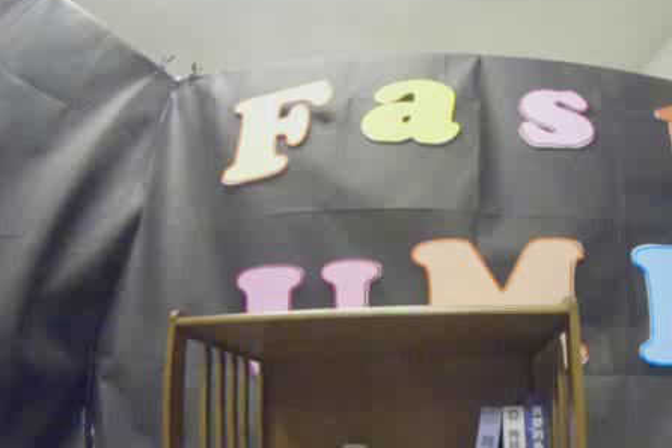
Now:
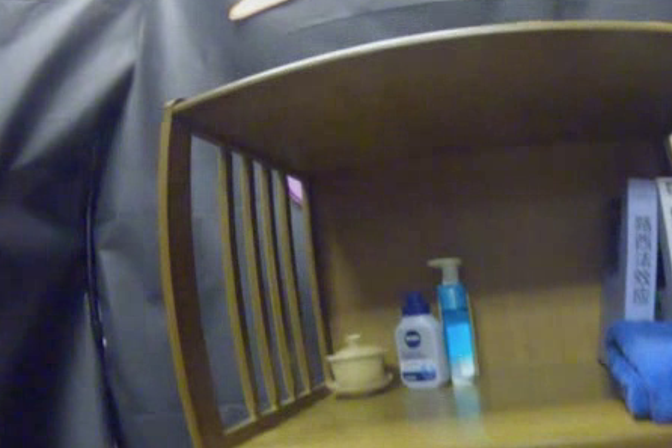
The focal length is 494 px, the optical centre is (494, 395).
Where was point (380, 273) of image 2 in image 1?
[310, 442]
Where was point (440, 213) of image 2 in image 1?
[359, 403]
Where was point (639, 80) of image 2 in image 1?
[499, 332]
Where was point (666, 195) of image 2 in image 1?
[508, 420]
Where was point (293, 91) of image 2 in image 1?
[257, 325]
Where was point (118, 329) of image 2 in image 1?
[106, 445]
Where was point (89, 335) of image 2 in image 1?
[83, 443]
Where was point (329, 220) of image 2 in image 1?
[276, 398]
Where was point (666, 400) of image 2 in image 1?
out of view
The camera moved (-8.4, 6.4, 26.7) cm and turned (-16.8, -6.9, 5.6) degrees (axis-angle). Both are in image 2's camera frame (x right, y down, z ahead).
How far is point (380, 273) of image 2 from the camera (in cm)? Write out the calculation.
Same point in image 1: (310, 442)
Lens distortion: too large to triangulate
Depth ≈ 69.5 cm
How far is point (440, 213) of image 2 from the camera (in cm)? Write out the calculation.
Same point in image 1: (359, 403)
Lens distortion: too large to triangulate
Depth ≈ 67.0 cm
